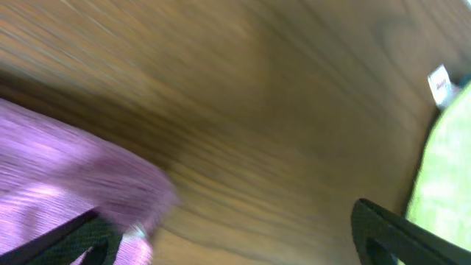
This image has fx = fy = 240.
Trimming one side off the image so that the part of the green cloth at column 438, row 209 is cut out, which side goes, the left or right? Right.
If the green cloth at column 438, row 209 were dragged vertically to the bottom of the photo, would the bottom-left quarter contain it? No.
